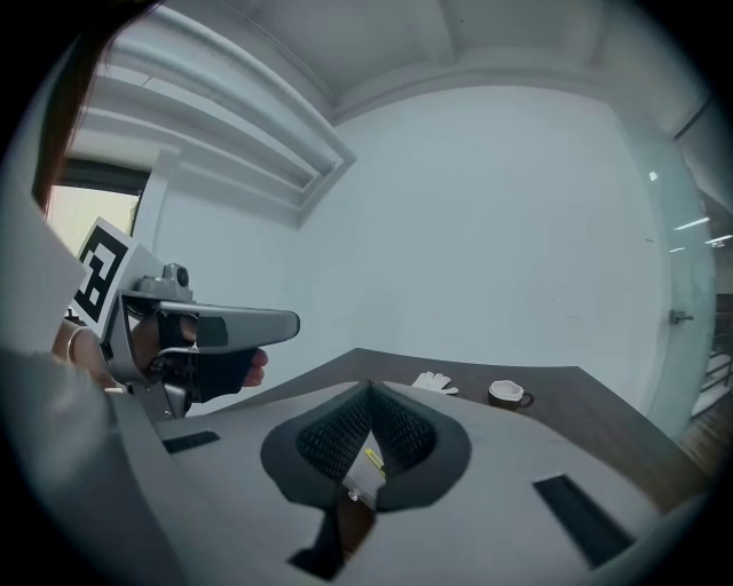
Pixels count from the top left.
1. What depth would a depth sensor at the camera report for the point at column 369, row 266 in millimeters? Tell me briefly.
Estimated at 1061 mm.
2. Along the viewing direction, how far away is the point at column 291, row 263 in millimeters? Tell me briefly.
It's roughly 1338 mm from the lens.
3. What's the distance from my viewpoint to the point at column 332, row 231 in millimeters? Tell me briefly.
Its depth is about 1211 mm.
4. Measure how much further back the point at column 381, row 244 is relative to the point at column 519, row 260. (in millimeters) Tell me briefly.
Around 326 mm, I think.
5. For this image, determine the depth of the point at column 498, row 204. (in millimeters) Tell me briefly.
Close to 743 mm.
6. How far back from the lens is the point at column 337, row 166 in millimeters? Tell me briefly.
1238 mm or so.
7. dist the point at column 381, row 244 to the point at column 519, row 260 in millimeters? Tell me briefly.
About 761 mm.
